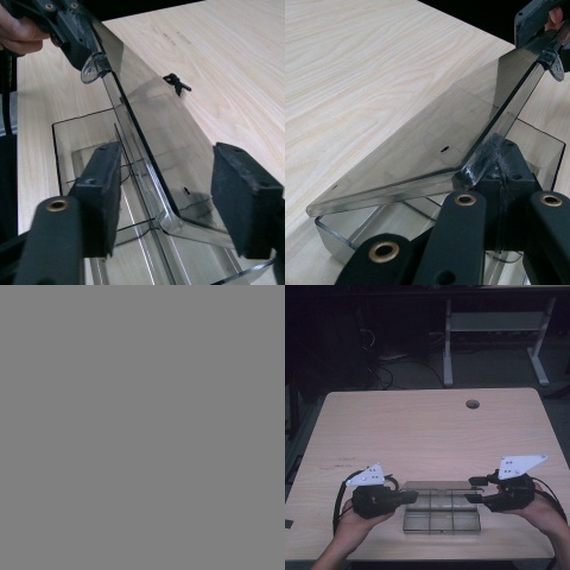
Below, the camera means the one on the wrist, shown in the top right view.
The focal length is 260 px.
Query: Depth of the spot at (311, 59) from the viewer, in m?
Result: 0.341 m
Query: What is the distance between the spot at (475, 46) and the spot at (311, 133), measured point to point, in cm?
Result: 31.1 cm
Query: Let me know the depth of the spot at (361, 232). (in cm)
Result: 20.1 cm
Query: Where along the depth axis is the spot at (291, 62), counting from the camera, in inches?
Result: 13.0 in
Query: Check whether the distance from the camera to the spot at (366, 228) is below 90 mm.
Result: no
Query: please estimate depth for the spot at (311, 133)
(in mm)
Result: 261 mm
